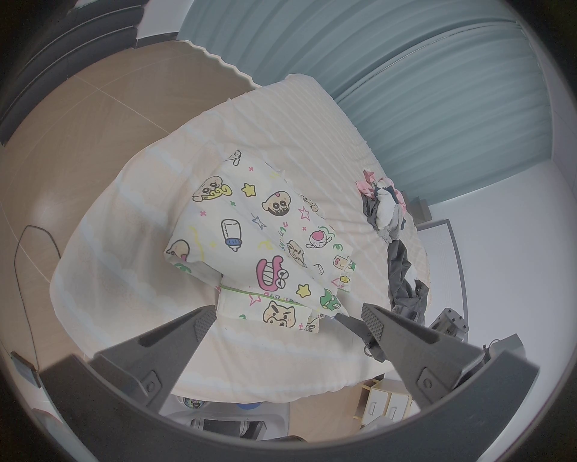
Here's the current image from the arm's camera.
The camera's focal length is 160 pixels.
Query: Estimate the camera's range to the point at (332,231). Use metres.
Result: 0.30
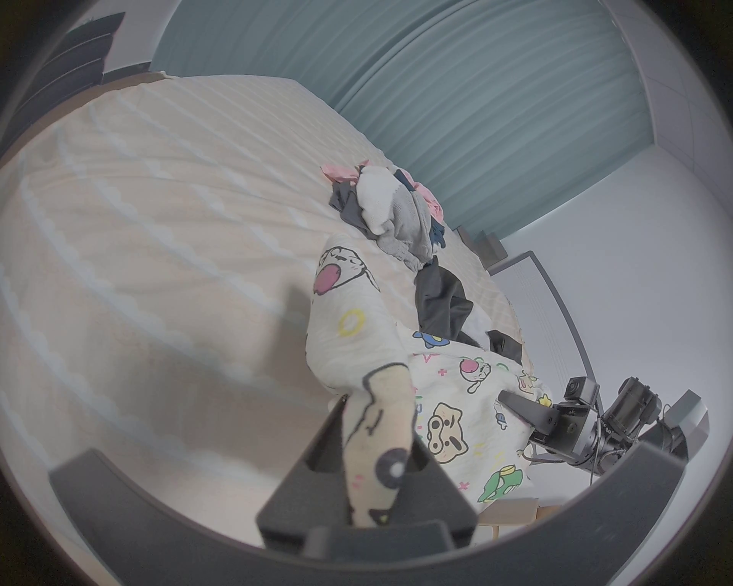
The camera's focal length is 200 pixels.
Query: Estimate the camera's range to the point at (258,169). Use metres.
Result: 0.27
